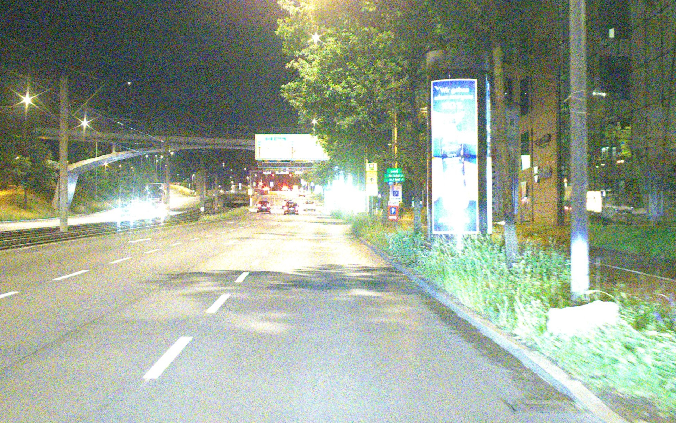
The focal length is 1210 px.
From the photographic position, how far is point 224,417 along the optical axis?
836cm

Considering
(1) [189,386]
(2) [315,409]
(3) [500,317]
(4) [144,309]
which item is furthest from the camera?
(4) [144,309]

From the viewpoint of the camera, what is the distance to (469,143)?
87.8 feet

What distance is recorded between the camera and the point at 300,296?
18811 mm

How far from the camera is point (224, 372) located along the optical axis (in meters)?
10.3

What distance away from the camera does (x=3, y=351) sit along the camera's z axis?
37.6 feet

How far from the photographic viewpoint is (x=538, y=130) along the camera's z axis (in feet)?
245

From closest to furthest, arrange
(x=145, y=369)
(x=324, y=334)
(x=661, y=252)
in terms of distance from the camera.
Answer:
1. (x=145, y=369)
2. (x=324, y=334)
3. (x=661, y=252)

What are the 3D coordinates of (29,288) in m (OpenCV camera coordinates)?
(-4.86, 1.27, 19.14)

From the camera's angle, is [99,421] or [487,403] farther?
[487,403]

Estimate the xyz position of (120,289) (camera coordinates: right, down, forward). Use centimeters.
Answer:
(-344, 131, 1927)

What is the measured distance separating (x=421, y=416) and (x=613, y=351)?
2.18m

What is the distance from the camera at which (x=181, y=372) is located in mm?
10319

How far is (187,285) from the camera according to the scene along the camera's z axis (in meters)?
20.4

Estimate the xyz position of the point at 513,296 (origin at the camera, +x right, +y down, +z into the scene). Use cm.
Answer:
(240, 120, 1628)

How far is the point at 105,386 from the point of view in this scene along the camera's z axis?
9567 millimetres

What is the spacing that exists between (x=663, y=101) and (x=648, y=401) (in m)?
54.3

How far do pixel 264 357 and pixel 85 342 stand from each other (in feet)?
6.97

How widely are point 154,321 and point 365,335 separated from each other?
2713mm

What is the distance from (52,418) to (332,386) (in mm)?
2500

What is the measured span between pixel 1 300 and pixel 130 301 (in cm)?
178

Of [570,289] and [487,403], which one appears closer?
[487,403]

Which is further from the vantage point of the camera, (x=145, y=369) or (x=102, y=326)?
(x=102, y=326)
